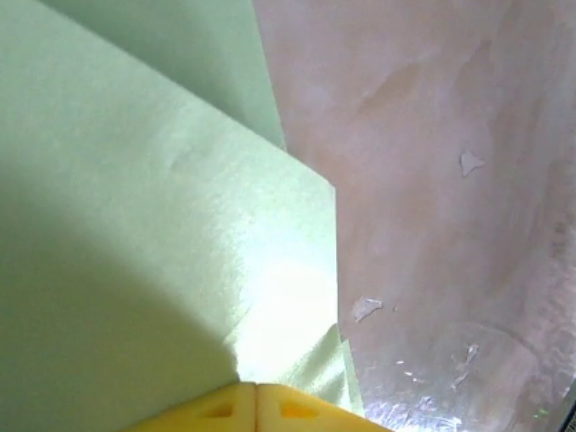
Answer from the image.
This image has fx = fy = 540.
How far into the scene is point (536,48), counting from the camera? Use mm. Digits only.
166

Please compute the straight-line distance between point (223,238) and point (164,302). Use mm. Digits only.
13

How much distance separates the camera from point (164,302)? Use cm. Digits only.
7.4

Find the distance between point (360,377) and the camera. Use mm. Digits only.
127

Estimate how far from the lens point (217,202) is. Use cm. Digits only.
7.7

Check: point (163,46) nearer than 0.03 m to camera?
no

